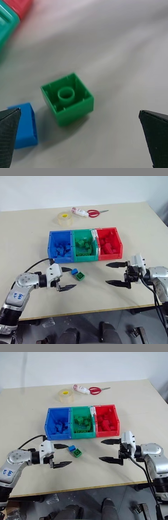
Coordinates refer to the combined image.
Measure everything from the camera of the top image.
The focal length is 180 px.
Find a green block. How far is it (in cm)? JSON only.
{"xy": [68, 99], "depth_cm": 15.1}
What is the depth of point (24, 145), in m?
0.15
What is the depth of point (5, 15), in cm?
20.8
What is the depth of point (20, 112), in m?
0.10
